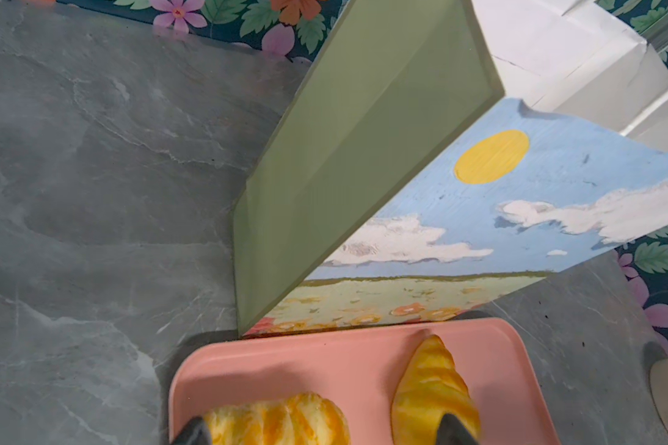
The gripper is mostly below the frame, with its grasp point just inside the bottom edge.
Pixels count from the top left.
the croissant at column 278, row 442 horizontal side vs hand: left
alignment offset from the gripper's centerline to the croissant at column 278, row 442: left by 2.8 centimetres, down by 15.7 centimetres
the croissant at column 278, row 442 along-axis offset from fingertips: 10.9 centimetres
